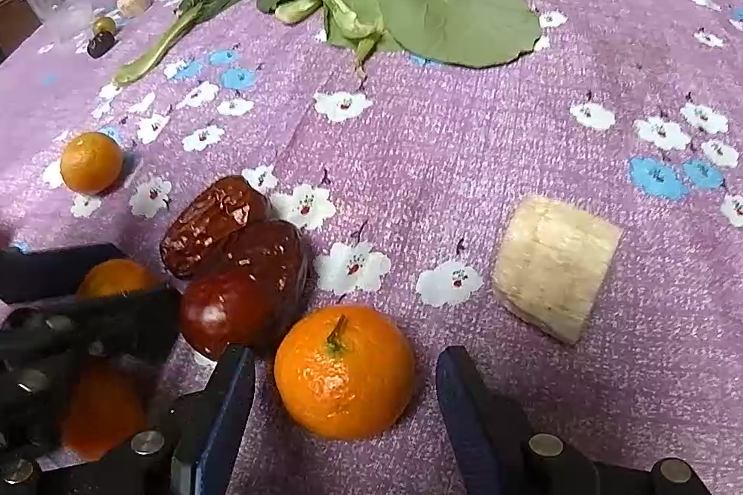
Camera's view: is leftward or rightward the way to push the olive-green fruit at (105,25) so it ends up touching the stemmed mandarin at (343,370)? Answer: Rightward.
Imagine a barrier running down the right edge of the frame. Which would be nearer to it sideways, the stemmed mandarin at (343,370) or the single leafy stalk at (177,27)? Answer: The stemmed mandarin.
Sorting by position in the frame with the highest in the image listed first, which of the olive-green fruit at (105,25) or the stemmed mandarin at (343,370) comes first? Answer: The olive-green fruit.
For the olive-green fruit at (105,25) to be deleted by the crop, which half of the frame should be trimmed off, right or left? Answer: Left.
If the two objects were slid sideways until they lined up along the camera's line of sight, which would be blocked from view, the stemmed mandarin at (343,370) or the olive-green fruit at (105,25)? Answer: The olive-green fruit.
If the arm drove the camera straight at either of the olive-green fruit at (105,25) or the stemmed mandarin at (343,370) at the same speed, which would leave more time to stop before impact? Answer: The olive-green fruit.
